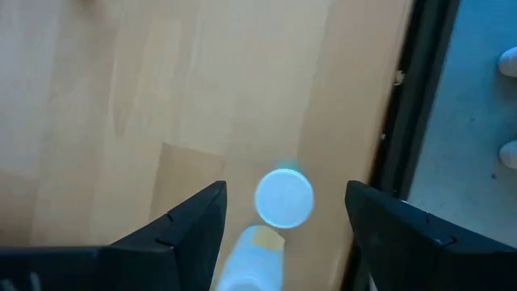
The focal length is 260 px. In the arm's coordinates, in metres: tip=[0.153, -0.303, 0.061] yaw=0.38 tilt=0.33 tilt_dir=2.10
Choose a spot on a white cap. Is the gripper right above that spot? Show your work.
White cap: pixel (284, 195)
Spot straight below the gripper: (284, 190)
Error right in the image ≈ 0.000 m
Error up in the image ≈ -0.002 m
Image right, in the arm's axes = (cos(yaw), sin(yaw)) = (cos(0.38), sin(0.38)) = (0.929, 0.371)
Image up, in the arm's axes = (-sin(yaw), cos(yaw)) = (-0.371, 0.929)
Move = error right * image right + error up * image up = 0.000 * (0.929, 0.371) + (-0.002) * (-0.371, 0.929) = (0.001, -0.002) m
Goal = tip + move = (0.153, -0.303) + (0.001, -0.002) = (0.154, -0.305) m
Distance to move = sqrt(0.001^2 + (-0.002)^2) = 0.002 m
Lined up (within 0.02 m)? 0.002 < 0.02, so yes
